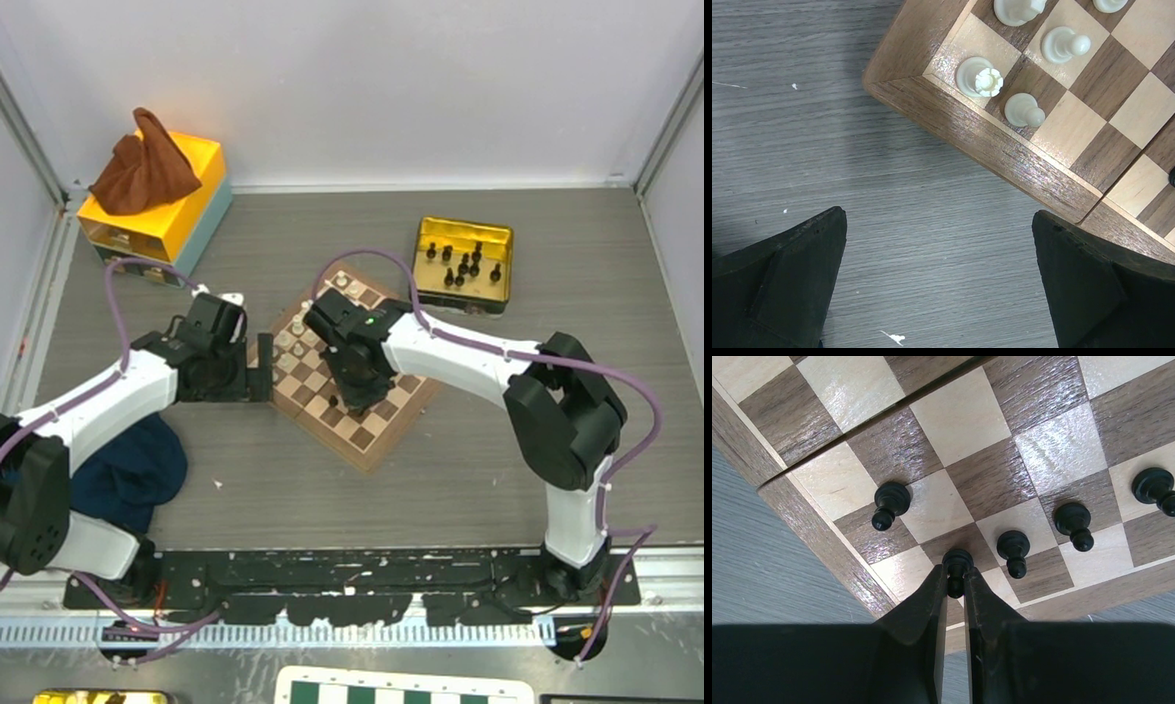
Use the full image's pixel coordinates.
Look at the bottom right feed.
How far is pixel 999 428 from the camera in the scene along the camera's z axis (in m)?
0.122

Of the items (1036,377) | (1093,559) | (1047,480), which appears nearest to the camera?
(1036,377)

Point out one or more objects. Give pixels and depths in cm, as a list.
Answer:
- black pawn (956, 561): 14.9 cm

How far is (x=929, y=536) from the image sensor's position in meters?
0.152

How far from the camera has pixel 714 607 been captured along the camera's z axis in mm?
236

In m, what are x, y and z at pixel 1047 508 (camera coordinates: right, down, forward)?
(0.047, -0.010, 0.139)

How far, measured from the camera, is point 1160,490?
0.118 metres

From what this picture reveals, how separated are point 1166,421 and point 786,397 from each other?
146mm

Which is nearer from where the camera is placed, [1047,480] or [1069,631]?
[1069,631]

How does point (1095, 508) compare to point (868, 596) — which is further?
point (868, 596)

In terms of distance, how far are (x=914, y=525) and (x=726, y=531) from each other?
127 millimetres

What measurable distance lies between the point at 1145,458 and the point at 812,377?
13.4cm

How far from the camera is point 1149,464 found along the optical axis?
12.4cm

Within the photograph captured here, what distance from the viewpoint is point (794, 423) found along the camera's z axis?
129mm

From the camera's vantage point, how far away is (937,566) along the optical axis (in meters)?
0.142

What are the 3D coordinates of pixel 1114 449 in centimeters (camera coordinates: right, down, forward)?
(6.9, -3.2, 12.2)

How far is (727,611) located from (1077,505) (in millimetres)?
250

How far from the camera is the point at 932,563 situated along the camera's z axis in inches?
6.37
